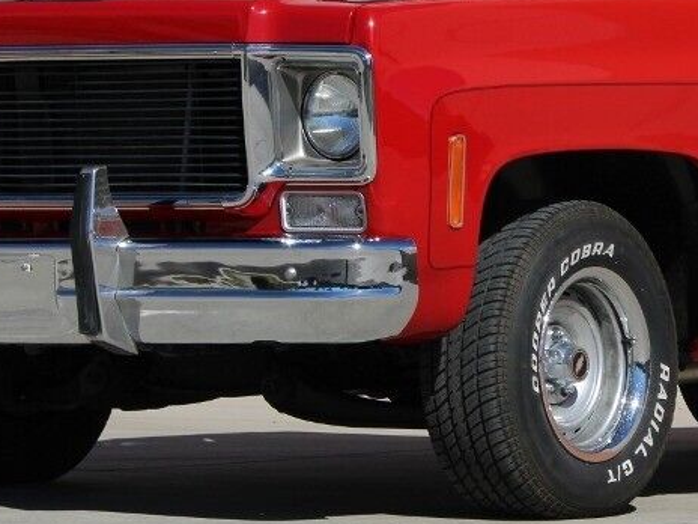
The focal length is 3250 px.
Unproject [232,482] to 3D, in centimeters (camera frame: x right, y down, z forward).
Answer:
(-33, 63, 939)

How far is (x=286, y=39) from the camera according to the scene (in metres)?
7.31

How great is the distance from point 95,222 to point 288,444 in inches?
146

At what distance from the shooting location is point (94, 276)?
7435mm

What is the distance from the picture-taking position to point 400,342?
7517mm

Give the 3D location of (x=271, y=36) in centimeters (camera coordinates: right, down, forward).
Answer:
(-17, -50, 731)

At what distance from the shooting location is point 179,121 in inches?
297

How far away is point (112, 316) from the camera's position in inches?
293

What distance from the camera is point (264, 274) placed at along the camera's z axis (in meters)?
7.33

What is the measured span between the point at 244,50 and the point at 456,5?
1.68ft

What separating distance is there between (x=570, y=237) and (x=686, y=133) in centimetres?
45

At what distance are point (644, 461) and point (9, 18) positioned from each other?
187 centimetres

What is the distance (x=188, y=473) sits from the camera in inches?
382

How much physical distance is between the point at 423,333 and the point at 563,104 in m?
0.65

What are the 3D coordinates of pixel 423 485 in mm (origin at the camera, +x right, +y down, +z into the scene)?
(210, 630, 9180)

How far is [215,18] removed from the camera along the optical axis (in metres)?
7.39

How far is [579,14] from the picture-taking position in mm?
7677

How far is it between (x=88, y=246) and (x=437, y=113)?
33.5 inches
